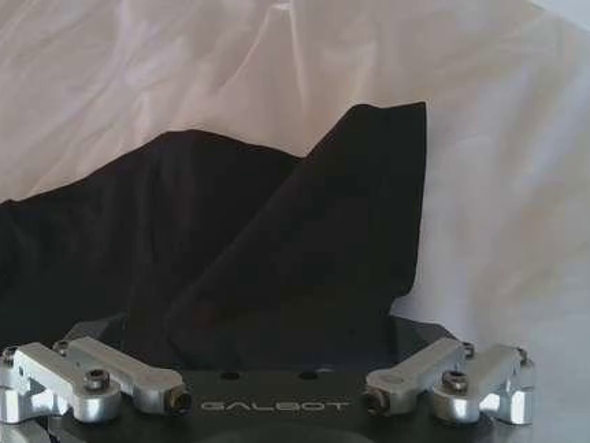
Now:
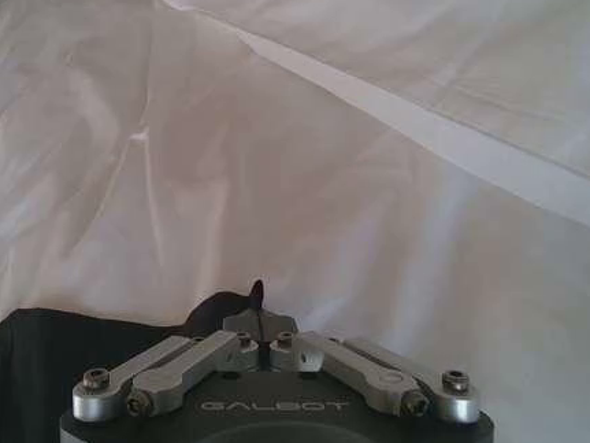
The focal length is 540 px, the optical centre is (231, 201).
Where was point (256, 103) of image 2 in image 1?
out of view
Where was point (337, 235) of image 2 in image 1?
[480, 94]
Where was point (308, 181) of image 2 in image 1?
[454, 52]
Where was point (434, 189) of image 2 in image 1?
[580, 64]
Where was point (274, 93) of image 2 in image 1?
out of view
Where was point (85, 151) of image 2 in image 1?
[218, 20]
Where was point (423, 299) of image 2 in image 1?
[559, 144]
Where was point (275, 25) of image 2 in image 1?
out of view
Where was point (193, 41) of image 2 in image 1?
out of view
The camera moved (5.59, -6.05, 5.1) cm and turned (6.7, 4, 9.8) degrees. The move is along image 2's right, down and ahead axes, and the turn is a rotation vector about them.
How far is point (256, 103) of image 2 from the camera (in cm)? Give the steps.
Same point in image 1: out of view, so can't triangulate
Estimated depth ≈ 36.8 cm
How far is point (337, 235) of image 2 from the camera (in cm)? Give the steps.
Same point in image 1: (480, 94)
Lens distortion: small
Without the rotation = (480, 94) rotated by (-6.7, -4, -9.8) degrees = (416, 125)
Disparity in y = 125 - 235 = -110 px
Pixels from centre = 125 - 201 = -76 px
Depth = (focal length × move down - pixels from centre × move ahead) / disparity = (540 × (-6.05) - (-76) × 5.1) / (-110) = (-3267 - (-387.6)) / (-110) = -2879.4 / (-110) = 26.2 cm
